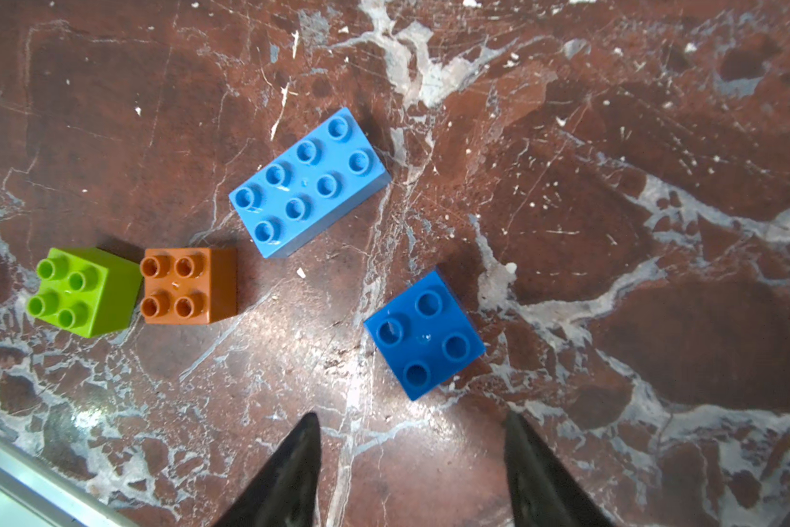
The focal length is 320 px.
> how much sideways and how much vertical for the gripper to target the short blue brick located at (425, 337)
0.2 inches to the right and 0.3 inches up
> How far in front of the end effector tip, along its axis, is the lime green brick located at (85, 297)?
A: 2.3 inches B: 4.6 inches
A
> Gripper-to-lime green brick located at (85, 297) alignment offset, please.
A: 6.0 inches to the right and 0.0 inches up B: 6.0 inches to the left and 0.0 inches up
B
